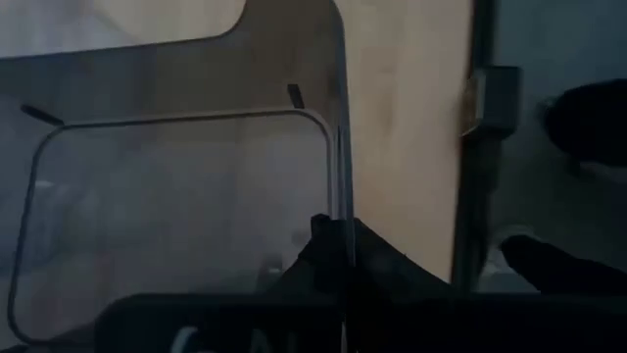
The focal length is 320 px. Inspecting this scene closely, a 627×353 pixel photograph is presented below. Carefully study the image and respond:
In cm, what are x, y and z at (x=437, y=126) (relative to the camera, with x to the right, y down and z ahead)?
(9.9, -4.3, 25.7)

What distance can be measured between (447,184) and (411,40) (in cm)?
12.8

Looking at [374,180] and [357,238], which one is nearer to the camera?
[357,238]

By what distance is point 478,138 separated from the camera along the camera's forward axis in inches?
9.29

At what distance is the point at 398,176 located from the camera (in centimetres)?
25.7

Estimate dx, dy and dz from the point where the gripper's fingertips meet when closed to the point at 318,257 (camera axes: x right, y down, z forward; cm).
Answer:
(-0.9, -0.1, -3.5)

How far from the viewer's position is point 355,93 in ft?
0.894

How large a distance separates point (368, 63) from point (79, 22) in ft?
1.141

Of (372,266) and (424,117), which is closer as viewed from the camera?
(372,266)

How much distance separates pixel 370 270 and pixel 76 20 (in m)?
0.470

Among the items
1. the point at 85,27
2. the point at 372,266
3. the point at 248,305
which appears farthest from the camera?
the point at 85,27

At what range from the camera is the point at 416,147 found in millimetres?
257

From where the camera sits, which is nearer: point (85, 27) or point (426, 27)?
point (426, 27)

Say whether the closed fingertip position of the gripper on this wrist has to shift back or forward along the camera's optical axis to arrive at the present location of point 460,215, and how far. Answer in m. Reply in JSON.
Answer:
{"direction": "forward", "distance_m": 0.137}

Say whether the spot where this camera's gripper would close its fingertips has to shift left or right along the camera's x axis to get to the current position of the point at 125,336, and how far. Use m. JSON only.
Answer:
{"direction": "left", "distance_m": 0.031}

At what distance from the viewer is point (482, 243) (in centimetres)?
24.2

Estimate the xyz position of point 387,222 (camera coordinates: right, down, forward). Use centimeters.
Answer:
(5.8, 3.4, 25.6)

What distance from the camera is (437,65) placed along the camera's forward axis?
266 mm

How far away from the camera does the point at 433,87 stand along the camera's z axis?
10.35 inches

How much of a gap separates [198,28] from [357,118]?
20.3cm

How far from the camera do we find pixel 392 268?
69 millimetres

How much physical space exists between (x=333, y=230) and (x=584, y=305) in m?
0.062

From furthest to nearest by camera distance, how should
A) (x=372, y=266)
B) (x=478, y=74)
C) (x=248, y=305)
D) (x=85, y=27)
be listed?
(x=85, y=27)
(x=478, y=74)
(x=372, y=266)
(x=248, y=305)

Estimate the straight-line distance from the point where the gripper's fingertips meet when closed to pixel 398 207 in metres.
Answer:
0.156

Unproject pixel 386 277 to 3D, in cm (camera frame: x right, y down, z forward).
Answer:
(1.5, 2.0, 6.6)

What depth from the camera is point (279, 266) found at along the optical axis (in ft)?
0.835

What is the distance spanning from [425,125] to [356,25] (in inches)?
4.51
